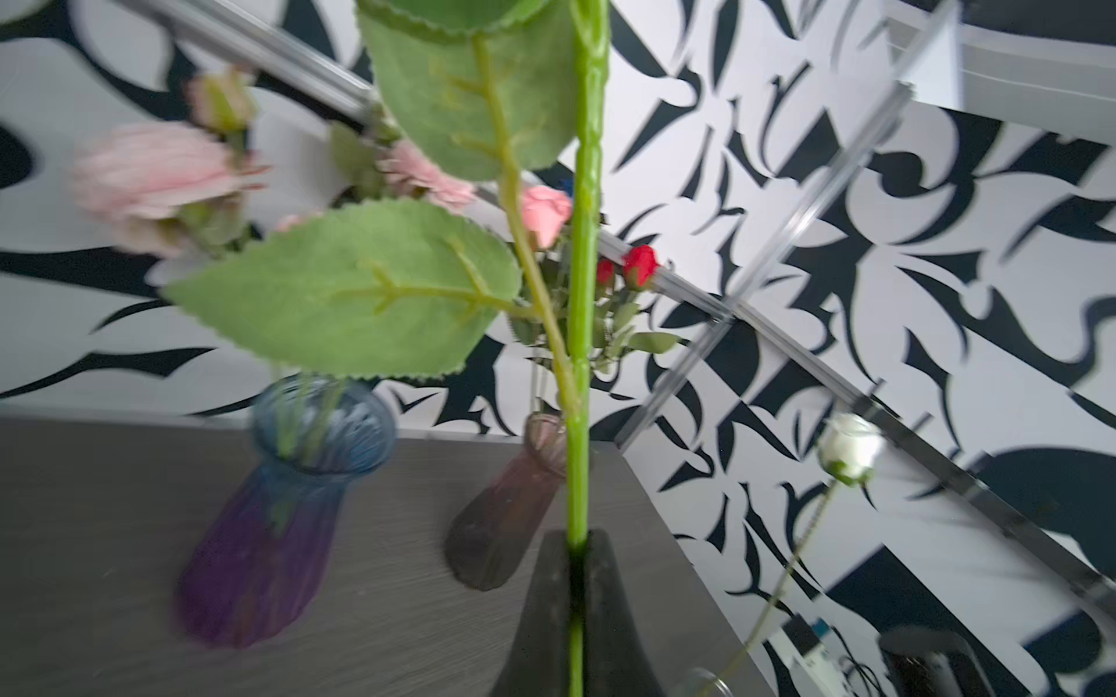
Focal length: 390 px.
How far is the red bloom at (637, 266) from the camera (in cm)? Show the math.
Actual span ≈ 5.7 cm
Edges: (627, 283), (651, 247)
Span in the image = √((651 − 627)² + (283 − 247)²) = 43 px
Distance from the camera = focal length × actual span ÷ span in the image = 390 × 5.7 ÷ 43 = 51.7 cm
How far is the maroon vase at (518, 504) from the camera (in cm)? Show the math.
Actual span ≈ 7.8 cm
Edges: (487, 487), (542, 517)
Span in the image = √((542 − 487)² + (517 − 487)²) = 63 px
Distance from the camera = focal length × actual span ÷ span in the image = 390 × 7.8 ÷ 63 = 48.3 cm
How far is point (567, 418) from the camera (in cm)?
7.8
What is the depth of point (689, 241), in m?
0.751
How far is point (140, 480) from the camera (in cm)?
38.9
